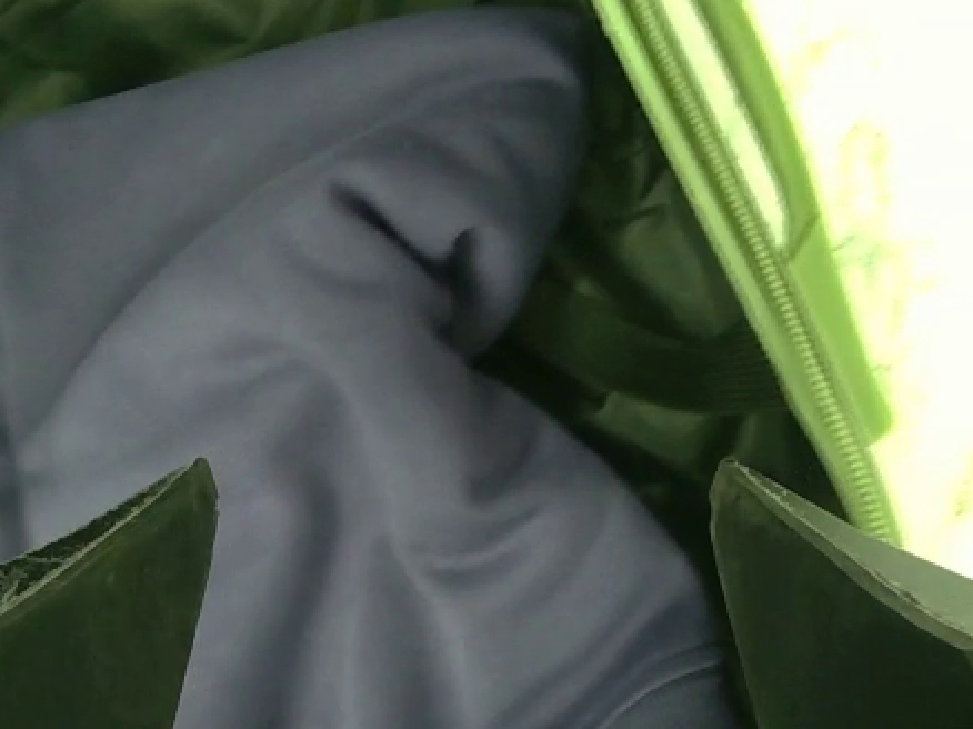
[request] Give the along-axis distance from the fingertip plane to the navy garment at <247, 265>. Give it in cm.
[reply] 11.1
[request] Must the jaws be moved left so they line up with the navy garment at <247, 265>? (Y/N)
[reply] Y
